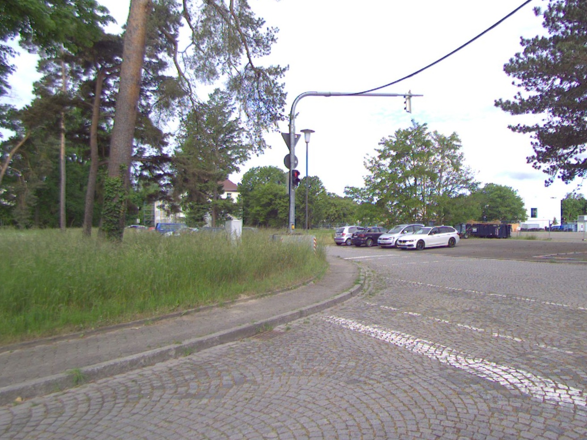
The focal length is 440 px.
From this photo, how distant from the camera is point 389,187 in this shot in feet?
126

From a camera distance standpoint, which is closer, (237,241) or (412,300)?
(412,300)

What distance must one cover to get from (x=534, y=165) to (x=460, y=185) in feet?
62.4

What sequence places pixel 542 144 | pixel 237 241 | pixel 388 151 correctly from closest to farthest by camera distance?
1. pixel 237 241
2. pixel 542 144
3. pixel 388 151

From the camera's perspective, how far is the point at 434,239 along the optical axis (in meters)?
28.2

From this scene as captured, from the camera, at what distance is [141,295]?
740 cm

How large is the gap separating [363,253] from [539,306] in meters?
13.7

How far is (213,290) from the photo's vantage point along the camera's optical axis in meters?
8.44

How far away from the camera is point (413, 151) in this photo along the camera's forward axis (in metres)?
37.4

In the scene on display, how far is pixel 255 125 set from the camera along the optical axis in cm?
1310

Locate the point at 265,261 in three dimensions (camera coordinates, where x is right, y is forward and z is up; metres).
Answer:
(-0.67, 10.77, -0.98)

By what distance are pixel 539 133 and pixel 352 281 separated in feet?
55.2

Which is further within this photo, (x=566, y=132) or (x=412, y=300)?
(x=566, y=132)

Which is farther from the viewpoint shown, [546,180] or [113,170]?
[546,180]

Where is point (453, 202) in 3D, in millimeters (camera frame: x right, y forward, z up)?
(15399, 41204, 1628)

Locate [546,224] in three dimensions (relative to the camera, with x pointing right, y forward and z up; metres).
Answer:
(27.71, 46.29, -0.51)

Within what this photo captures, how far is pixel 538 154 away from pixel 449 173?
52.3 feet

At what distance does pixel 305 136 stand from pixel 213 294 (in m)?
11.9

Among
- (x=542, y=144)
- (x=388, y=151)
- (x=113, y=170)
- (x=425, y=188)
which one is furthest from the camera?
(x=388, y=151)

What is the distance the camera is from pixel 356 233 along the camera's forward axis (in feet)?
106

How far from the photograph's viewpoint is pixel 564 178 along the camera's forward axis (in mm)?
24540

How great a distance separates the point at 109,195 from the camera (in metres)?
12.0

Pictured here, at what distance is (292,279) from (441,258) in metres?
9.28
